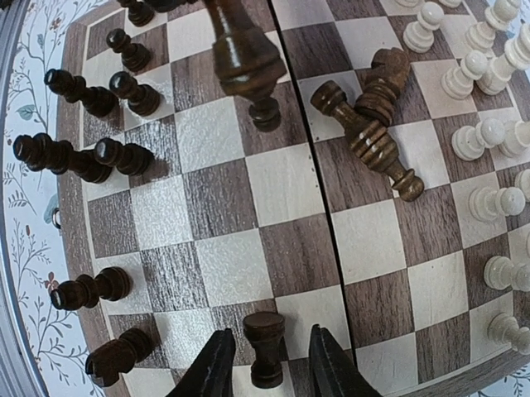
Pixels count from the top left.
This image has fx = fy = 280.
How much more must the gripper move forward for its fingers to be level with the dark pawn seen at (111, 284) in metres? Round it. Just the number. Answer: 0.02
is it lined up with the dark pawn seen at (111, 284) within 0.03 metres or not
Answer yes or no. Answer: no
